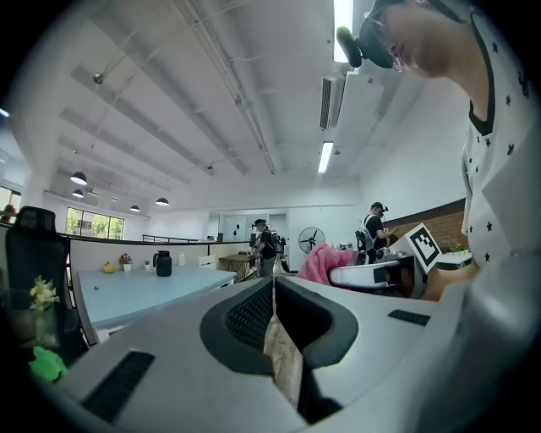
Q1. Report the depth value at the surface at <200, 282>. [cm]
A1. 87.9 centimetres

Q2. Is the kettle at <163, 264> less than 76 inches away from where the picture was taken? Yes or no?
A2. Yes

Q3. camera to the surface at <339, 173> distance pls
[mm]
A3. 4006 millimetres

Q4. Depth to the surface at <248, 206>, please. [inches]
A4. 180.6 inches

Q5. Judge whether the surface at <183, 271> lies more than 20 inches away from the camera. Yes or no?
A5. Yes

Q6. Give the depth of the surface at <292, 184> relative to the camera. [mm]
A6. 4348 millimetres

